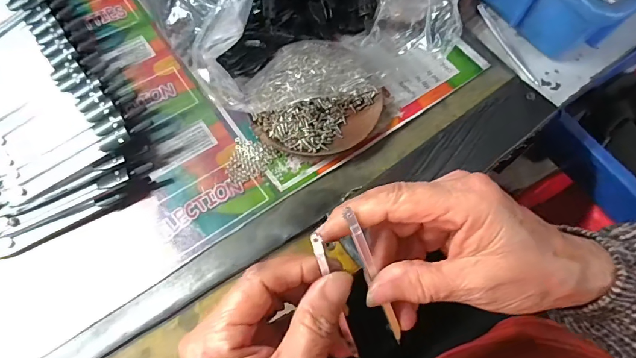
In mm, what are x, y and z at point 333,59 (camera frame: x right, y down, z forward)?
(13, -103, 333)

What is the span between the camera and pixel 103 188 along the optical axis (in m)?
0.28

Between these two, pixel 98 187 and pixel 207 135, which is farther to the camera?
pixel 207 135

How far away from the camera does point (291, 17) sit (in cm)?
36.1

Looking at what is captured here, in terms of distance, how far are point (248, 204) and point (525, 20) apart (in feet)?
1.05

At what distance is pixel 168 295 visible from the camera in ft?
0.88

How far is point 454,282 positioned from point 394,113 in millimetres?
187

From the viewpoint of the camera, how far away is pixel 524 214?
0.19 m

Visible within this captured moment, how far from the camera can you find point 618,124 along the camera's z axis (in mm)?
451

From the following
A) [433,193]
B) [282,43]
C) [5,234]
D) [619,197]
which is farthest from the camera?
[619,197]

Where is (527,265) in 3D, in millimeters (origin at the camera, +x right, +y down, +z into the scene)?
(98, 41, 181)

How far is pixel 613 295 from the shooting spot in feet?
0.66

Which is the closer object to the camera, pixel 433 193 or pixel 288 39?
pixel 433 193

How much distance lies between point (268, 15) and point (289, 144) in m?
0.13

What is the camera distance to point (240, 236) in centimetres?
28.7

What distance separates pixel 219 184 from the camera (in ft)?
1.01

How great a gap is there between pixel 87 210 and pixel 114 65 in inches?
5.49

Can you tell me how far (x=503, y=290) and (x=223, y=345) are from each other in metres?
0.13

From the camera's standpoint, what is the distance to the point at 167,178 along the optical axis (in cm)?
30.8

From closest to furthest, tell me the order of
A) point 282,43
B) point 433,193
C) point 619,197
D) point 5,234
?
1. point 433,193
2. point 5,234
3. point 282,43
4. point 619,197

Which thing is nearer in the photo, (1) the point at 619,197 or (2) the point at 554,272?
(2) the point at 554,272

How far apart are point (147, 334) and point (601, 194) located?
0.48 m

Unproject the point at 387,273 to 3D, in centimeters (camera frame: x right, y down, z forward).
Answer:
(3.5, 4.8, 19.5)
